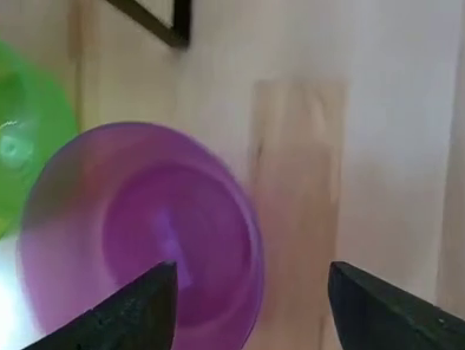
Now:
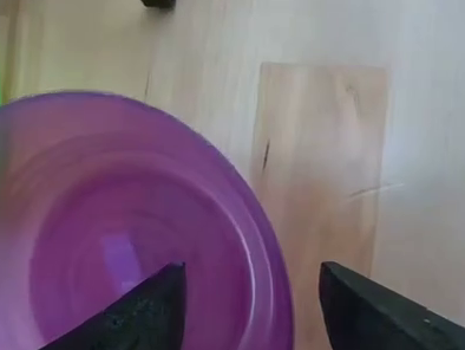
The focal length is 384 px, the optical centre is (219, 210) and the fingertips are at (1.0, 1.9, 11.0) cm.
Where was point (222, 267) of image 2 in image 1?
[230, 233]
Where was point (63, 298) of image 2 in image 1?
[126, 256]
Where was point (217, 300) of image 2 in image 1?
[228, 254]
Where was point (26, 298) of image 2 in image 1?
[103, 256]
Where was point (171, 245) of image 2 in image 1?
[195, 218]
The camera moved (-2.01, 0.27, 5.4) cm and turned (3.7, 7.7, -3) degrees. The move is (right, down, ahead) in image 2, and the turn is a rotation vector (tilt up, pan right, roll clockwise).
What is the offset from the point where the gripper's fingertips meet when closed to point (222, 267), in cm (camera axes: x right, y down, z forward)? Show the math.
Same point in image 1: (230, 233)
Lens distortion: small
Corrected for the turn = (230, 233) rotated by (-3.7, -7.7, 3) degrees = (176, 257)
Shift in x = 176 − 222 = -46 px
Pixels from centre = 176 − 219 = -43 px
Depth = (focal length × move right − pixels from centre × move ahead) / shift = (384 × (-2.01) − (-43) × 5.4) / (-46) = (-771.84 − (-232.2)) / (-46) = -539.64 / (-46) = 11.7 cm
Right of the camera = (x − centre x) × depth / focal length = (222 − 219) × 11.7 / 384 = 0.1 cm
Down from the camera = (y − centre y) × depth / focal length = (267 − 210) × 11.7 / 384 = 1.7 cm
Offset = (right, down, depth) − fingertips = (0.1, 1.7, 11.7) − (1.0, 1.9, 11.0) = (-0.9, -0.2, 0.7) cm
Between the fingers? maybe
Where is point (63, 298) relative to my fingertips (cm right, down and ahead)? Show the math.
Same point in image 1: (126, 256)
Lens distortion: small
Corrected for the turn = (126, 256) rotated by (-3.7, -7.7, 3) degrees = (65, 277)
Shift in y = 277 − 298 = -21 px
Pixels from centre = 277 − 210 = 67 px
Depth = (focal length × move down − pixels from centre × move ahead) / shift = (384 × 0.27 − 67 × 5.4) / (-21) = (103.68 − 361.8) / (-21) = -258.12 / (-21) = 12.3 cm
Right of the camera = (x − centre x) × depth / focal length = (63 − 219) × 12.3 / 384 = -5.0 cm
Down from the camera = (y − centre y) × depth / focal length = (298 − 210) × 12.3 / 384 = 2.8 cm
Offset = (right, down, depth) − fingertips = (-5.0, 2.8, 12.3) − (1.0, 1.9, 11.0) = (-6.0, 0.9, 1.3) cm
Between the fingers? no
